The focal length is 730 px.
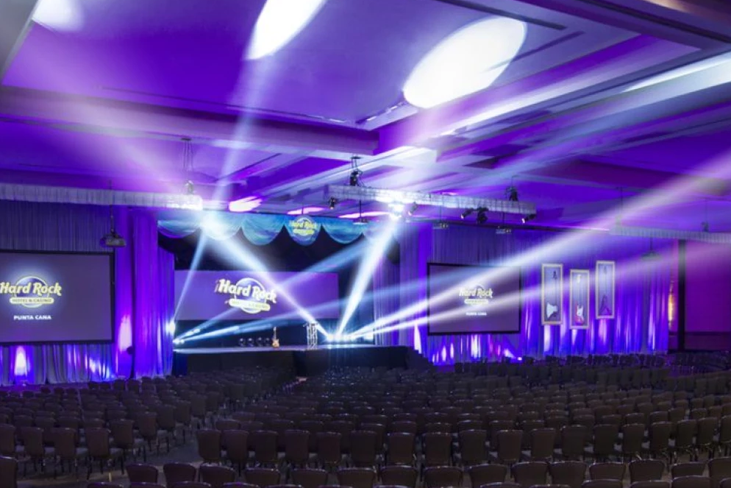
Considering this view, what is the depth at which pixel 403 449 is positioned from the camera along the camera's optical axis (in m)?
8.84

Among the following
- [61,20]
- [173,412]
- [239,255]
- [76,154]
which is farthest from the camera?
[239,255]

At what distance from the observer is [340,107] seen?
40.0 ft

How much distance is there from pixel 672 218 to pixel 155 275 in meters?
18.0

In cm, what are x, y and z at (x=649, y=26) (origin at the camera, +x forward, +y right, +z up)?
(785, 291, 217)

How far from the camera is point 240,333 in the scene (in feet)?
75.0

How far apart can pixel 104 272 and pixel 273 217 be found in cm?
480

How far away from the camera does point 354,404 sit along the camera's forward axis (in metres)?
11.7

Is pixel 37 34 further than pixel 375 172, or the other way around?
pixel 375 172

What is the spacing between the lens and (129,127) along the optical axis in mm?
12310

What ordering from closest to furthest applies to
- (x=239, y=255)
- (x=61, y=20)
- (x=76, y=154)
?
1. (x=61, y=20)
2. (x=76, y=154)
3. (x=239, y=255)

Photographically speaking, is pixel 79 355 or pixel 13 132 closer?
pixel 13 132

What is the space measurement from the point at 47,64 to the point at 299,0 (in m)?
4.06

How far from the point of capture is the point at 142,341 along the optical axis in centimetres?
1961

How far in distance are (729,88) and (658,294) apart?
2119 cm

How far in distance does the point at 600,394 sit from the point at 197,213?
39.2 ft

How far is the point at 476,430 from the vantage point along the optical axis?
934cm

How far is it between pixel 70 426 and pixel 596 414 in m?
7.79

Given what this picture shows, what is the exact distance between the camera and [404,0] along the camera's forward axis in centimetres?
801

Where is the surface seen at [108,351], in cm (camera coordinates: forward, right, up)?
(1913, -681, -289)

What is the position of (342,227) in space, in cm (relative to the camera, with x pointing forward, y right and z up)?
(2248, -70, 42)

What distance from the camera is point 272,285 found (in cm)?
2327
